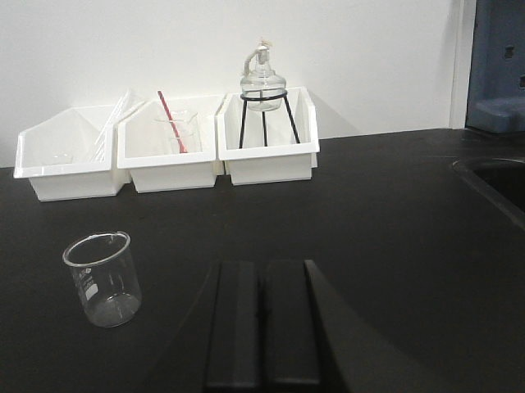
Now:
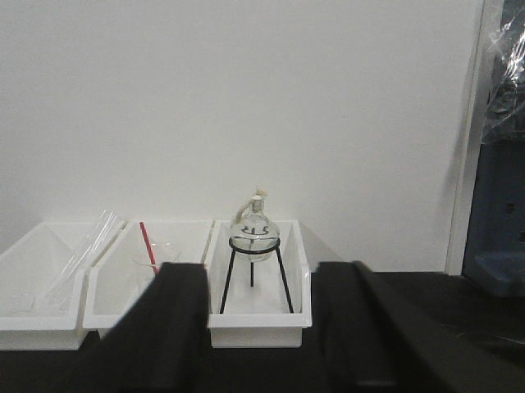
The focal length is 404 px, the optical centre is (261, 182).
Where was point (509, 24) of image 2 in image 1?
out of view
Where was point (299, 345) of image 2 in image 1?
[309, 176]
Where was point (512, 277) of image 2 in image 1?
[511, 113]
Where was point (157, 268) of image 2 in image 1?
[178, 133]
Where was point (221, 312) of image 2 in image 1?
[238, 161]
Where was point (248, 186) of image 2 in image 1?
[255, 55]
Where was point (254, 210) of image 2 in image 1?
[261, 62]
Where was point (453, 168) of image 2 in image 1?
[452, 17]
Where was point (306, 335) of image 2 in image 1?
[315, 171]
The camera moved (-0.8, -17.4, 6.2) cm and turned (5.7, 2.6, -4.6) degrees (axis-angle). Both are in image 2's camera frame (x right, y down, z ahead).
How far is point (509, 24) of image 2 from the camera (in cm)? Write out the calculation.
Same point in image 1: out of view, so can't triangulate
Depth by eye ≈ 63.7 cm
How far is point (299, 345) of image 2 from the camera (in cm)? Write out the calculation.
Same point in image 1: (309, 176)
Lens distortion: small
Corrected for the turn = (309, 176) rotated by (-5.7, -2.6, 4.6) degrees = (289, 219)
Shift in y = 219 − 345 = -126 px
Pixels from centre = 219 − 182 = 37 px
Depth = (focal length × move down − pixels from centre × move ahead) ÷ shift = (404 × (-17.4) − 37 × 6.2) ÷ (-126) = (-7029.6 − 229.4) ÷ (-126) = -7259 ÷ (-126) = 57.6 cm
